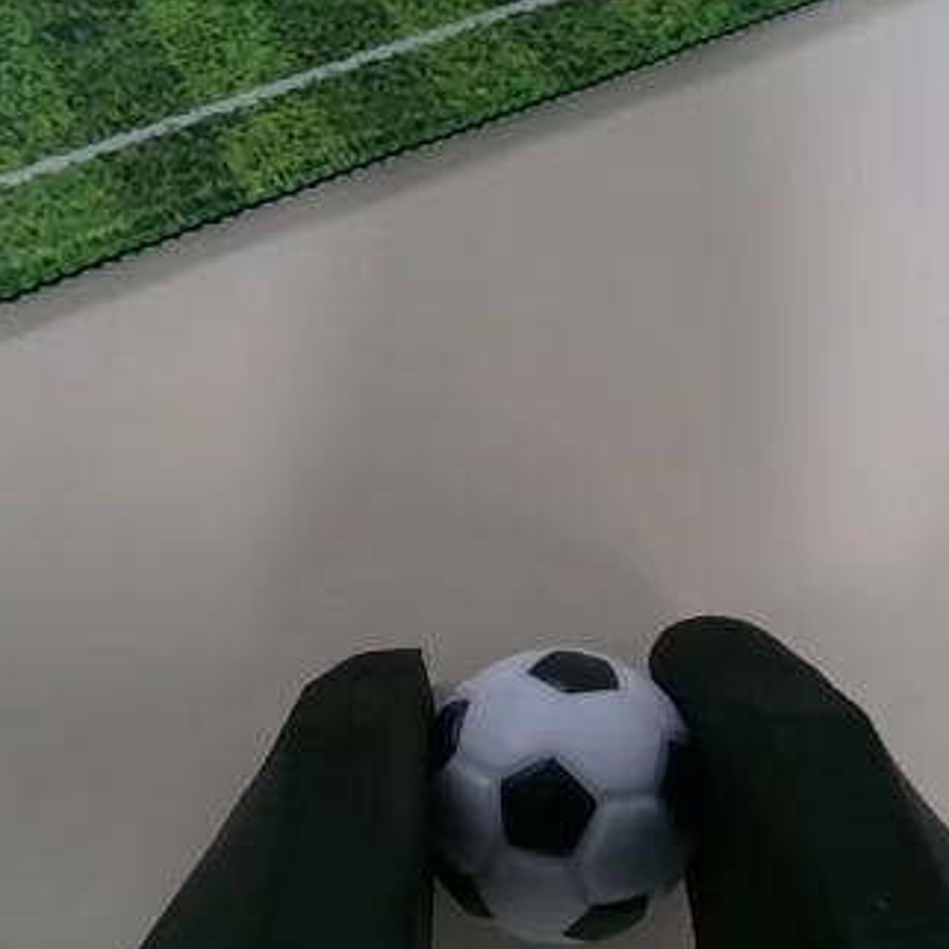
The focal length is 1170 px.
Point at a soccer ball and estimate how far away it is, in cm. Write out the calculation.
Position in the image: (561, 755)
Endpoints: (557, 649), (564, 941)
Size in the image = sqrt((564 - 557)^2 + (941 - 649)^2) = 292 px
Physical size: about 2.1 cm
Depth = focal length * physical size / size in the image = 1170 * 2.1 / 292 = 8.4 cm
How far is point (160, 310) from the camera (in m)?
0.120
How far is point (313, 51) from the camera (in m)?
0.131
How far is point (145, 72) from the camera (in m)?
0.129
